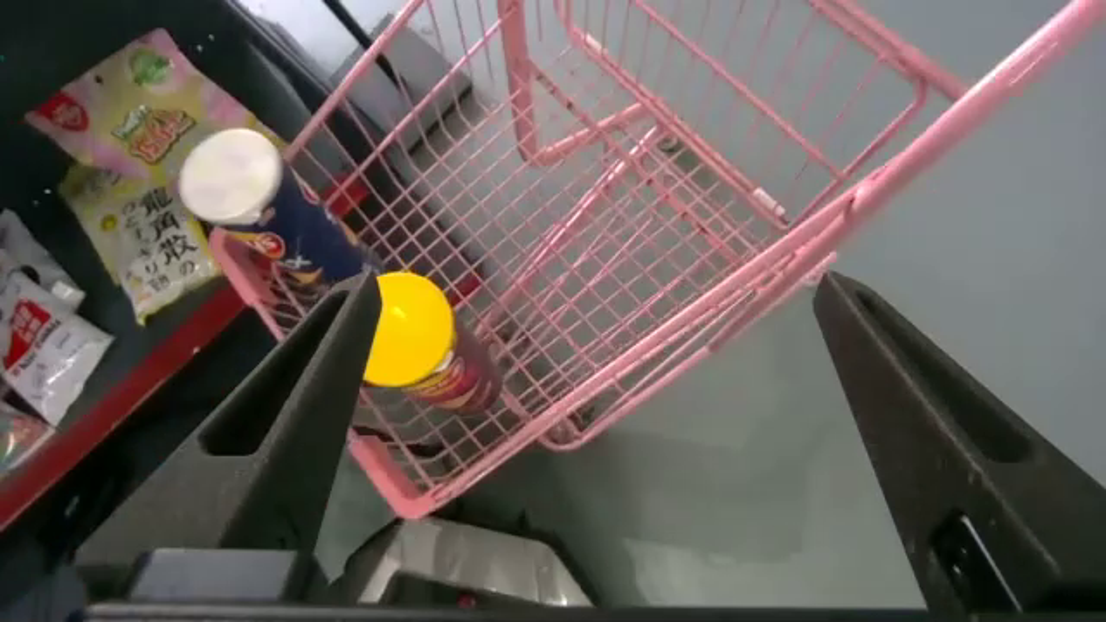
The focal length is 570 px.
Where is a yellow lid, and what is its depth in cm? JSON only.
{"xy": [412, 342], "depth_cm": 33.2}
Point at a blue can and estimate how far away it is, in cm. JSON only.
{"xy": [244, 192], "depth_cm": 37.8}
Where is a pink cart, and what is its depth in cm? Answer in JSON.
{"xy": [773, 145], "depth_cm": 112.5}
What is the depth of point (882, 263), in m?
1.087
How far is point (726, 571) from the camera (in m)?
1.012
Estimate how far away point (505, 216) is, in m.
1.175
